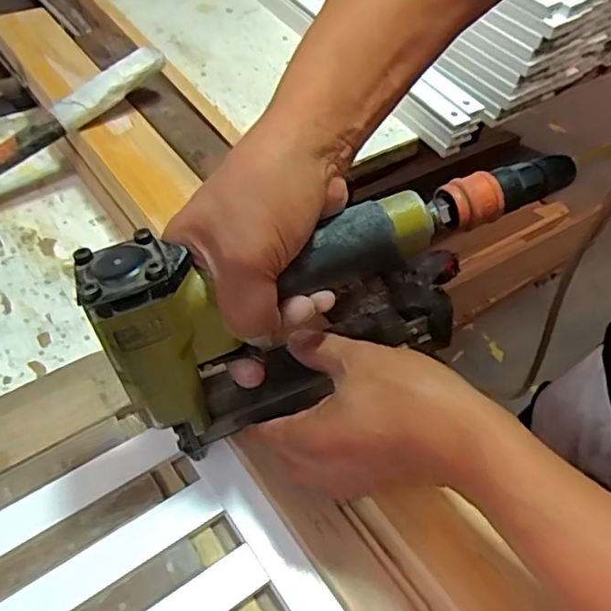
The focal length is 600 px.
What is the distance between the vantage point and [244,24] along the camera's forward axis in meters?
0.785

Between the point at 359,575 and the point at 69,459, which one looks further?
the point at 69,459

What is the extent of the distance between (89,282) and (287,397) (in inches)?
5.53

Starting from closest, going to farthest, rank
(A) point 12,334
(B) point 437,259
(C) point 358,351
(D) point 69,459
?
(C) point 358,351 < (D) point 69,459 < (A) point 12,334 < (B) point 437,259

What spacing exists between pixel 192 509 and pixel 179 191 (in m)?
0.250

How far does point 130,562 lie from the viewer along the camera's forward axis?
0.330 m

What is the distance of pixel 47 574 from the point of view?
321 mm

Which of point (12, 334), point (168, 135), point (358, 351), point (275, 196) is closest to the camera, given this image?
point (275, 196)

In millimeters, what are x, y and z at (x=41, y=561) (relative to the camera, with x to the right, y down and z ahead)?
(-146, 141, 325)

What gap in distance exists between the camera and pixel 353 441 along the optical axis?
27.8 centimetres

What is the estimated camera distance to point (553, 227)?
1467 millimetres

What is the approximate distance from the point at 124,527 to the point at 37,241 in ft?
0.919

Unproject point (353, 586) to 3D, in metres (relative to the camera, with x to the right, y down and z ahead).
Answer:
(0.026, 0.152, 0.327)

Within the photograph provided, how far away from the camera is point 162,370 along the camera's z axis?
28.6 centimetres

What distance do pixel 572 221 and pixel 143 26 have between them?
1.114m

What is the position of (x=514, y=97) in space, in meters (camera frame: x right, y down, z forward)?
(0.229, -0.229, 0.666)

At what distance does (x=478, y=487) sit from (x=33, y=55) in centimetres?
55.9

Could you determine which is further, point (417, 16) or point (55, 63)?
point (55, 63)

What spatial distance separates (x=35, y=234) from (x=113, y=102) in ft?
0.441

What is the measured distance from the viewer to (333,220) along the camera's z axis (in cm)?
29.5

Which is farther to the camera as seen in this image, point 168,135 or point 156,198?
point 168,135

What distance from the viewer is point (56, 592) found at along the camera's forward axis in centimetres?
31.6

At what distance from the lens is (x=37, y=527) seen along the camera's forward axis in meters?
0.336
